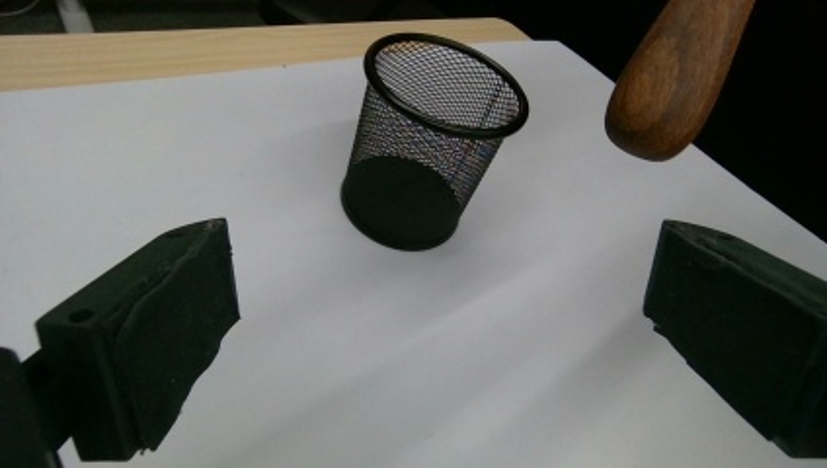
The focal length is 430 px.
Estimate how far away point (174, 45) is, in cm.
36.3
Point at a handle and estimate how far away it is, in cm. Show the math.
Position in the image: (673, 75)
Edge pixels: (637, 49), (719, 90)
Size in pixels = √((719 - 637)² + (90 - 49)²) = 92 px
Real size ≈ 2.7 cm
Distance from the camera = focal length × real size / size in pixels = 430 × 2.7 / 92 = 12.6 cm
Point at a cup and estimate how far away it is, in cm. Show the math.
Position in the image: (445, 102)
Edge pixels: (357, 224), (471, 47)
Size in pixels = √((471 - 357)² + (224 - 47)²) = 211 px
Real size ≈ 12.6 cm
Distance from the camera = focal length × real size / size in pixels = 430 × 12.6 / 211 = 25.7 cm
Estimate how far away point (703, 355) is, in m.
0.078
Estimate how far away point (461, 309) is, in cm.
25.3
